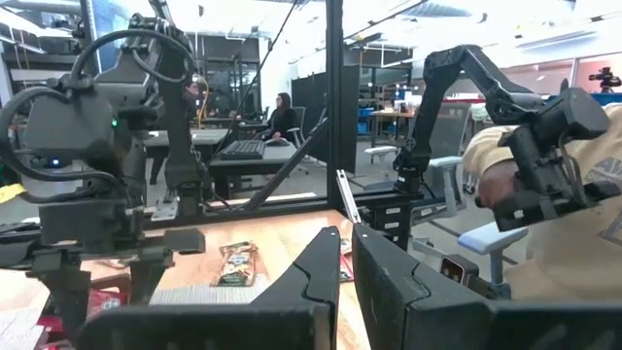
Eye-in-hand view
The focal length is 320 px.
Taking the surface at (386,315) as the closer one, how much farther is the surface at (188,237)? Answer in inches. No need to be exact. 10
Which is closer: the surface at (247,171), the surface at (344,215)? surface at (344,215)
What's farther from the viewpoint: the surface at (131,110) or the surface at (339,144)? surface at (339,144)
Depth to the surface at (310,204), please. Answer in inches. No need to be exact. 33
